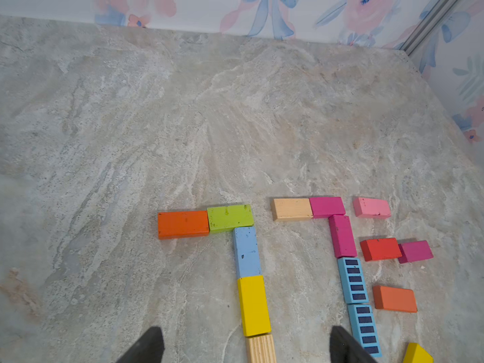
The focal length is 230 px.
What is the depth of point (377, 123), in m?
0.50
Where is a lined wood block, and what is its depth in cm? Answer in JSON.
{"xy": [260, 345], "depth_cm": 25.3}
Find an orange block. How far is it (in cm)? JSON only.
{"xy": [181, 224], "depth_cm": 28.1}
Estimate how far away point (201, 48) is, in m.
0.44
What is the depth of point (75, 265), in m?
0.25
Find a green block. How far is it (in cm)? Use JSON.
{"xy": [228, 217], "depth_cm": 30.1}
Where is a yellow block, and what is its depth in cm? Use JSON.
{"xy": [417, 362], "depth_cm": 29.6}
